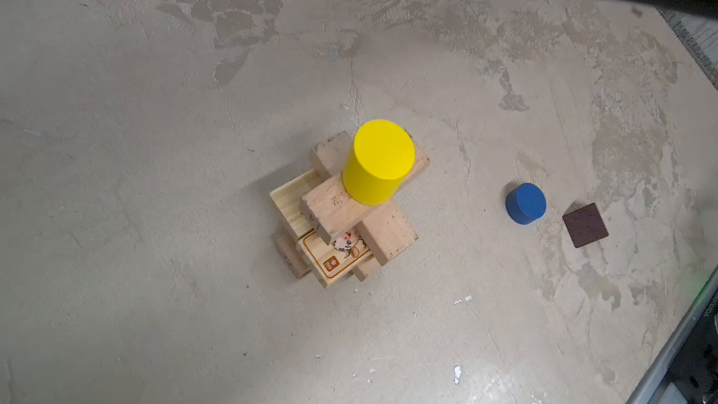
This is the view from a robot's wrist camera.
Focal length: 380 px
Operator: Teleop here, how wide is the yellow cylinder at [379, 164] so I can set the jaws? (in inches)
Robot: Roughly 1.1 in.
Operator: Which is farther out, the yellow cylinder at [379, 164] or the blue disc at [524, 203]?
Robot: The blue disc.
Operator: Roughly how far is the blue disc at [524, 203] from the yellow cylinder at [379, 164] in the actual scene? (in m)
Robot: Roughly 0.172 m.
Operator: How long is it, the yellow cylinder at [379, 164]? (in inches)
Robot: Roughly 1.6 in.
